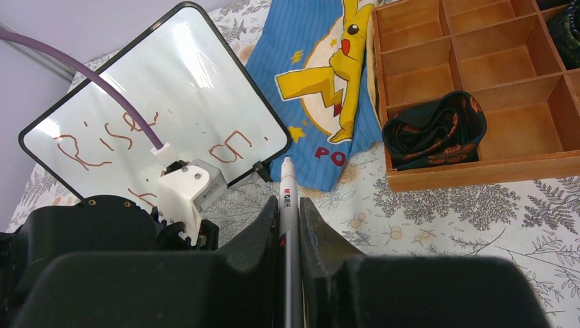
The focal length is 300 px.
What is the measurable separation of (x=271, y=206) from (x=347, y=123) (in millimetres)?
286

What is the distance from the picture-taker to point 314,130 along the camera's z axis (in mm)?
412

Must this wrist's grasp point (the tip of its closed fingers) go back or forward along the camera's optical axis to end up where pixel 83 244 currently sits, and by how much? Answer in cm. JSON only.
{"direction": "forward", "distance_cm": 2.1}

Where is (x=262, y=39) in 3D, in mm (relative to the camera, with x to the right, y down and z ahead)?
(-57, -239, 548)

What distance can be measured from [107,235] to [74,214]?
0.88 inches

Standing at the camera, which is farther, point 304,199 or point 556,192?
point 556,192

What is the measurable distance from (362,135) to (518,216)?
0.180 m

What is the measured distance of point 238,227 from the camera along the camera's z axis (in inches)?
16.31

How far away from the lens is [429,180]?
0.312 m

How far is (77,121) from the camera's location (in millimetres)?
367

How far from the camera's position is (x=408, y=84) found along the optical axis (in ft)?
1.287

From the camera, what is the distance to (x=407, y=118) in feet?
1.042

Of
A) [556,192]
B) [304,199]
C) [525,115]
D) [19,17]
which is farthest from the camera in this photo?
[19,17]

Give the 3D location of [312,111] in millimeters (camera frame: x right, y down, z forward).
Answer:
(30, -83, 438)

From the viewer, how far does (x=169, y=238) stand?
283mm

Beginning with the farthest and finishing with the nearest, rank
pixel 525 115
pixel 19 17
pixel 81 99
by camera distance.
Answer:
1. pixel 19 17
2. pixel 81 99
3. pixel 525 115

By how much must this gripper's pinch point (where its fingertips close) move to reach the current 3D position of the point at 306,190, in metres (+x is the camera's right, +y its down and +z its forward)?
(0.018, 0.013, 0.245)

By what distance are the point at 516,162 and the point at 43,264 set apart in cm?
36.1

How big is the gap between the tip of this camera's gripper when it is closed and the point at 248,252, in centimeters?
7.1

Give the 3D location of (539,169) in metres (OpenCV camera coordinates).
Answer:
(0.233, 0.002, 0.275)

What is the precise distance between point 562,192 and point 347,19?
13.95 inches

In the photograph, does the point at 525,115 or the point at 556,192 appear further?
the point at 525,115

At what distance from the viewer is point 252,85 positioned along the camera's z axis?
36.0 cm

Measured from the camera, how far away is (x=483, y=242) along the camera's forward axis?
29.3 centimetres

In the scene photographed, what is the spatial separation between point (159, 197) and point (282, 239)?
0.709ft

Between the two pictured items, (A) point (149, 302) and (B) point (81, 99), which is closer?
(A) point (149, 302)

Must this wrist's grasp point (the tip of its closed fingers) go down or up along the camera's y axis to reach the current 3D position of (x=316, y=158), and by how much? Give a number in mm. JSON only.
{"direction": "up", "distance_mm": 29}
